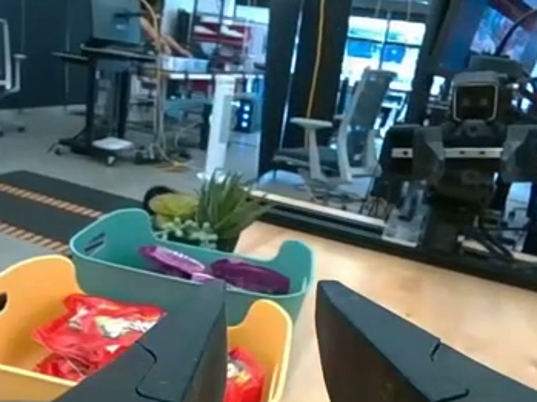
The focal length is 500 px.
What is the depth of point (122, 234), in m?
0.483
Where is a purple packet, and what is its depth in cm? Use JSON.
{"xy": [253, 278], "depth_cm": 44.9}
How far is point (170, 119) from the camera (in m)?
4.619
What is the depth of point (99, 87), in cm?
429.7
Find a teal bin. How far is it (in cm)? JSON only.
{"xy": [116, 276], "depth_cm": 38.4}
